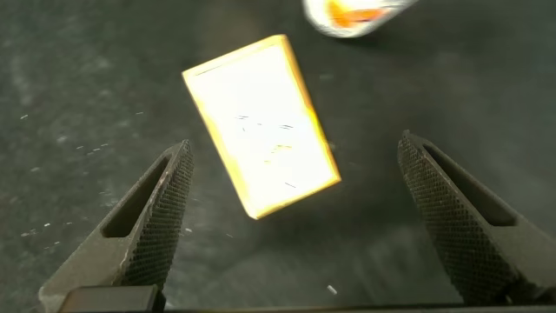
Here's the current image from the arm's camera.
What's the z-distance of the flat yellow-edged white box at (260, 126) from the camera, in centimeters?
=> ~16.9 centimeters
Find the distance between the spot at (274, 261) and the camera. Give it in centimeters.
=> ~19.6 centimeters
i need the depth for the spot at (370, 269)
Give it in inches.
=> ~8.3 inches
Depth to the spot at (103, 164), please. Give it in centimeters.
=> ~17.1 centimeters
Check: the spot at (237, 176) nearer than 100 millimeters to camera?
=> no
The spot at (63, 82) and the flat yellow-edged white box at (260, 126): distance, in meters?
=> ~0.119 meters
